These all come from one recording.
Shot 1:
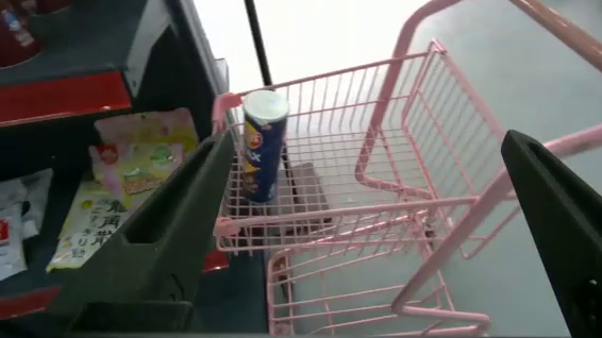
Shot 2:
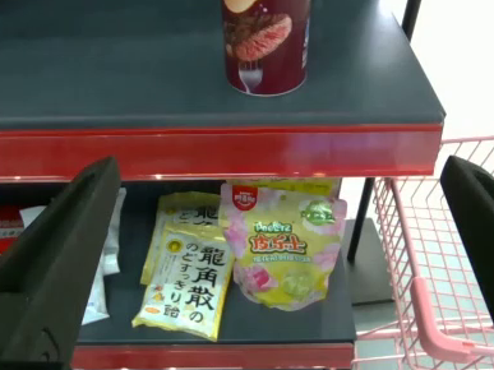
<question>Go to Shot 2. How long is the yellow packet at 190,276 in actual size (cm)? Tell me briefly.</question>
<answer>I'd say 17.7 cm.</answer>
